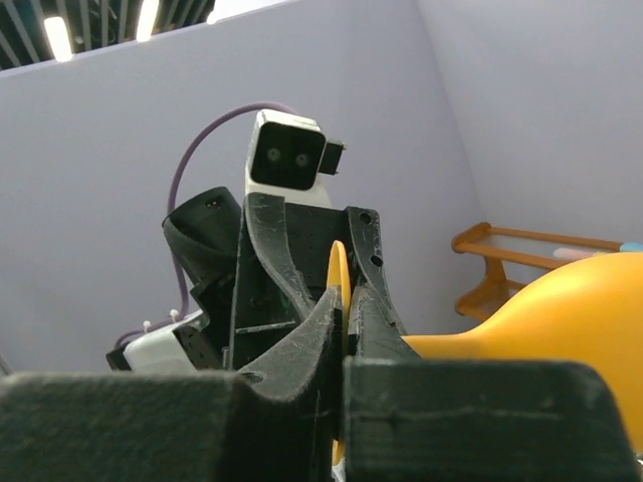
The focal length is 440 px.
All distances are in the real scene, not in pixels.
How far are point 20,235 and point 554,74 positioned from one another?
947 mm

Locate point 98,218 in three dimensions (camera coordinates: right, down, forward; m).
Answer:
(-0.385, -0.040, 0.805)

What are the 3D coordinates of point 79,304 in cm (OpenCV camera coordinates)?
(-41.8, 11.1, 80.9)

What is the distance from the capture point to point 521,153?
875mm

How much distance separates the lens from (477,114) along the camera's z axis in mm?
945

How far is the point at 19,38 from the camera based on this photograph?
3.364 metres

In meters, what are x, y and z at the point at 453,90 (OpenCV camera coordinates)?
(0.308, -0.349, 0.981)

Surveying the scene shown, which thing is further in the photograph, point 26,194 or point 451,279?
point 451,279

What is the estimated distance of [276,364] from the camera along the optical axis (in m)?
0.080

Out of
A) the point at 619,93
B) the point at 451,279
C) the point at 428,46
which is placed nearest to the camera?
the point at 619,93

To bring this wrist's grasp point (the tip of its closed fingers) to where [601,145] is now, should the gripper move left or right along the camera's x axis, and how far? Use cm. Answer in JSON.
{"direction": "right", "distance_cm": 47.3}

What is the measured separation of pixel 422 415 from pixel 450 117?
108.2 centimetres

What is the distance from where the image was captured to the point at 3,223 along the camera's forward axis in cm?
76.2

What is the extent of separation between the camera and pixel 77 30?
3580mm

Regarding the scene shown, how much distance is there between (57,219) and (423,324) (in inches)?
30.69

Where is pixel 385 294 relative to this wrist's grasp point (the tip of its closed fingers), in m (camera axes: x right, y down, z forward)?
(0.021, 0.009, 0.069)

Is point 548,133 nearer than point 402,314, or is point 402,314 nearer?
point 548,133

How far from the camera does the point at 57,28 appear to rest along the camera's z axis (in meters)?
3.438

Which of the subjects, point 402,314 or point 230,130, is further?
point 402,314

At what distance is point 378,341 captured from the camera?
0.090 metres

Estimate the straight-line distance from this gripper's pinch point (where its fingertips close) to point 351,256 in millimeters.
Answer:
94

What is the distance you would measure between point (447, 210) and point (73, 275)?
78.6cm

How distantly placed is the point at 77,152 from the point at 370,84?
57.6 centimetres

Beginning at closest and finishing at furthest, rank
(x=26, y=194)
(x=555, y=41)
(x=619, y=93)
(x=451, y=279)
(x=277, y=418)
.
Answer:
(x=277, y=418)
(x=619, y=93)
(x=555, y=41)
(x=26, y=194)
(x=451, y=279)

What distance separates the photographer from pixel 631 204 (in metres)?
0.696

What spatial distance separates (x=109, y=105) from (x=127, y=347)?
47.3 cm

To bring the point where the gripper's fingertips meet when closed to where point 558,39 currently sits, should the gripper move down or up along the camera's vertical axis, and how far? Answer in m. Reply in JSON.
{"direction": "up", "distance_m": 0.359}
